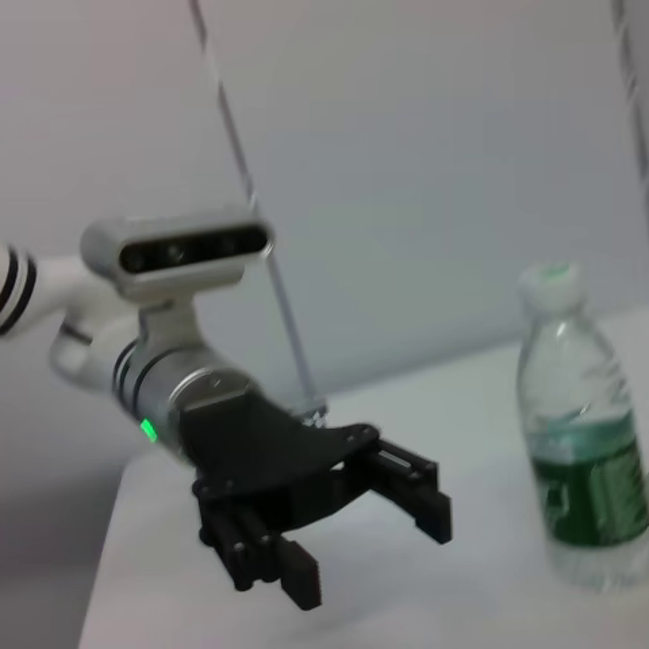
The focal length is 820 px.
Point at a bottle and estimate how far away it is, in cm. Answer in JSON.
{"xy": [572, 386], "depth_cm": 41.8}
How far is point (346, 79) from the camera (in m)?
0.796
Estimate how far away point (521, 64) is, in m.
0.820
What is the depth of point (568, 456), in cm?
42.2
